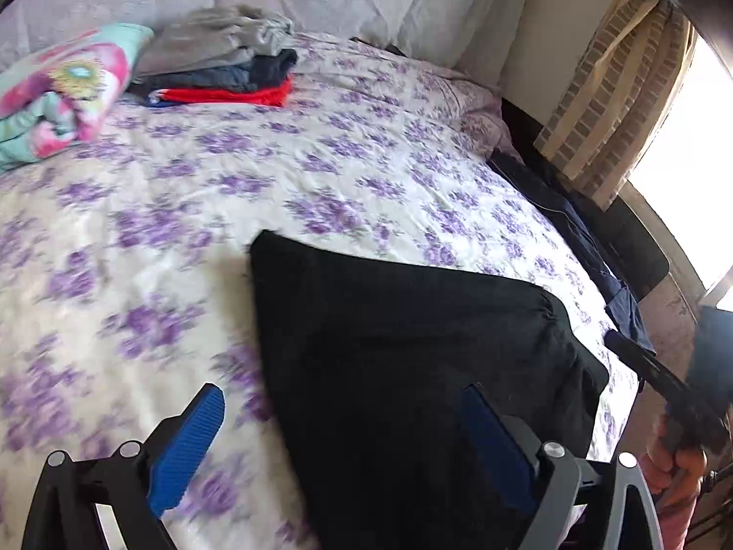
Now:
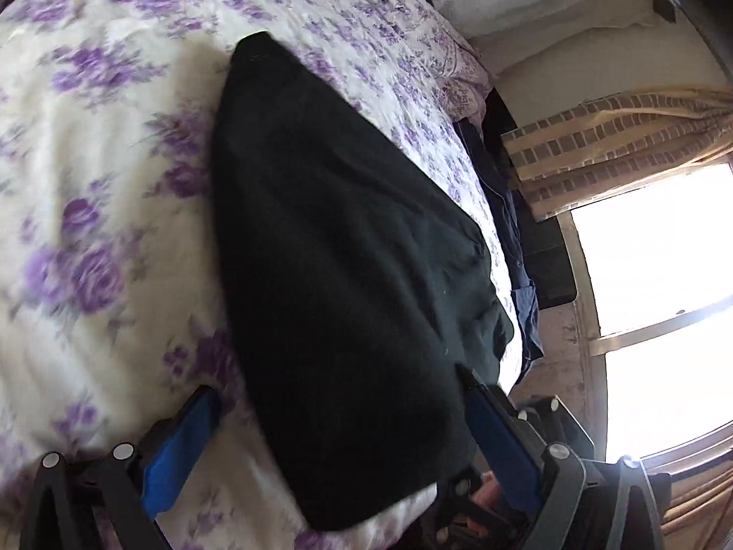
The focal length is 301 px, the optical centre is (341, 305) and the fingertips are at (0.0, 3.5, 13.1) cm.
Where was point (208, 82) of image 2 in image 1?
[244, 301]
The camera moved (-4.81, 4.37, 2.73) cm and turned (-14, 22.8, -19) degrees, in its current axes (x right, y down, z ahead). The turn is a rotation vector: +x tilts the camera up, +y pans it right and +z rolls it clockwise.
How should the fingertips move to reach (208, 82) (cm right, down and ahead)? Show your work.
Same point in image 1: (244, 301)
Lens distortion: too large to triangulate
Depth by eye ≈ 11.7 cm
Right of the camera ≈ -7.2 cm
Down from the camera ≈ -12.1 cm
Offset = (right, down, depth) - fingertips = (-7.2, -12.1, 11.7) - (0.0, 3.5, 13.1) = (-7.2, -15.6, -1.4) cm
Between the fingers? no
